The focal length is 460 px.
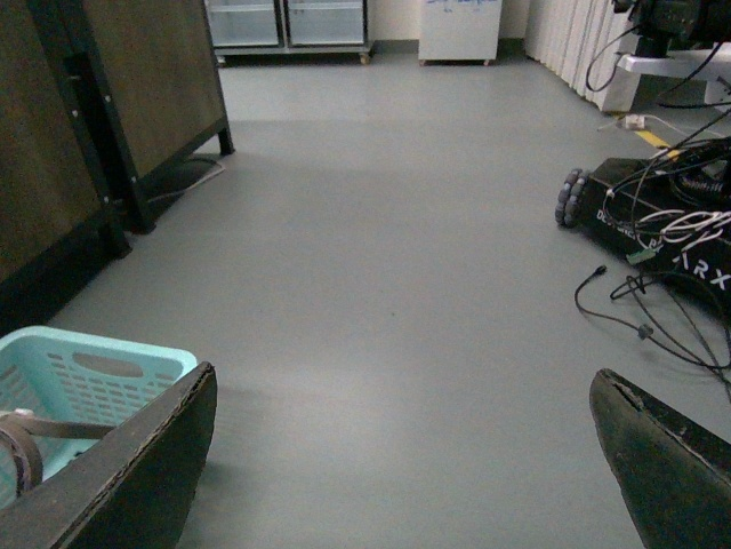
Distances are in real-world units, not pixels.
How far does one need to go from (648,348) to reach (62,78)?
127.5 centimetres

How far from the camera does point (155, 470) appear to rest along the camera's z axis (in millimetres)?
74

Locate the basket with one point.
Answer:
[91,365]

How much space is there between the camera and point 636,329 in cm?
86.1

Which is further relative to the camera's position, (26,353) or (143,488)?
(26,353)

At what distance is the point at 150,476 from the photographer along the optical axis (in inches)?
2.86

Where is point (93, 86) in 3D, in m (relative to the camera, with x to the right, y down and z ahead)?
(-0.612, -0.434, 1.010)

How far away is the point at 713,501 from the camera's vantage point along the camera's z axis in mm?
69

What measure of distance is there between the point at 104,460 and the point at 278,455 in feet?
2.11

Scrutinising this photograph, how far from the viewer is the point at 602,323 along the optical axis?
88.2 centimetres

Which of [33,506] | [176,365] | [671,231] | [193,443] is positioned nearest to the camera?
[33,506]

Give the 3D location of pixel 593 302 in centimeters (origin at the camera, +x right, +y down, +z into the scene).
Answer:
(46.9, 4.6, 93.5)

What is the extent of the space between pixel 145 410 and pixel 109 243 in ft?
3.94

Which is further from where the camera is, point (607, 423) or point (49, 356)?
point (49, 356)

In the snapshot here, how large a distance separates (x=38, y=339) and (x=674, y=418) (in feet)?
2.29

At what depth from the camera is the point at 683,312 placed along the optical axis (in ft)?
2.94

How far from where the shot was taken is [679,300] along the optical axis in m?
0.93

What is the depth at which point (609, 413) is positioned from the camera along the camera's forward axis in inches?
3.61
